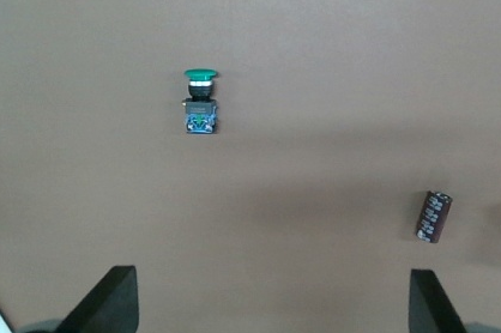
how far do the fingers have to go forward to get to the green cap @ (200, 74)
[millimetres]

419mm.

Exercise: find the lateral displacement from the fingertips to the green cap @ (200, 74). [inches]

Left by 4.7in.

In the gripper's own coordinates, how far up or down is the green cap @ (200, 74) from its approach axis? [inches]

Up by 2.3in.

